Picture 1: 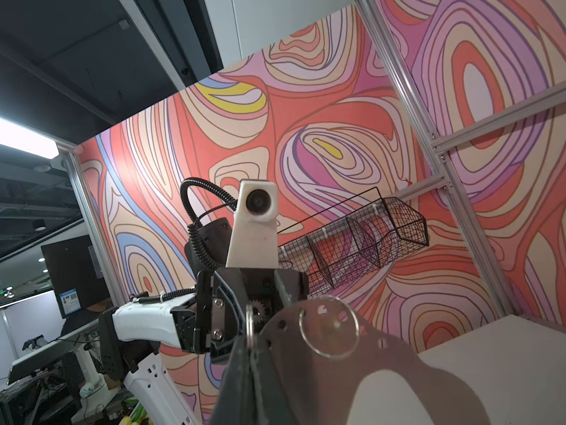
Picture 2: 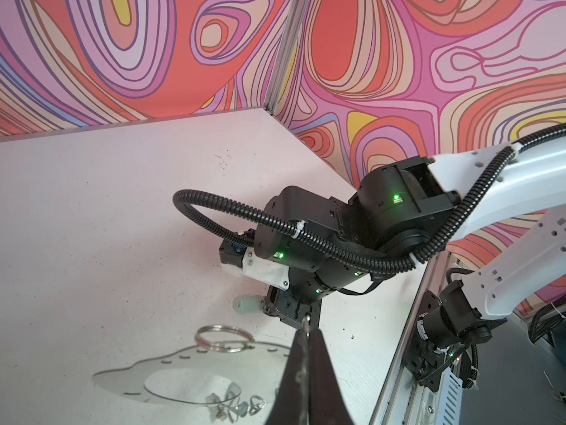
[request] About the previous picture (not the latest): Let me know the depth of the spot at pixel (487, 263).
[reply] approximately 0.750 m
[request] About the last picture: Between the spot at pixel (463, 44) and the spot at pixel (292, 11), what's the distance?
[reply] approximately 0.492 m
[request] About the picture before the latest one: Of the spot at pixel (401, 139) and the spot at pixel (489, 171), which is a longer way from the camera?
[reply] the spot at pixel (401, 139)
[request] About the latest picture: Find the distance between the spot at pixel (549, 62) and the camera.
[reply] approximately 0.419 m
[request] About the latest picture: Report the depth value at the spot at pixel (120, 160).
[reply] approximately 0.510 m
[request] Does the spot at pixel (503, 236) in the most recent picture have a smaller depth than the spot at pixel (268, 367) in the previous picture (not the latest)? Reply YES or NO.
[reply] NO
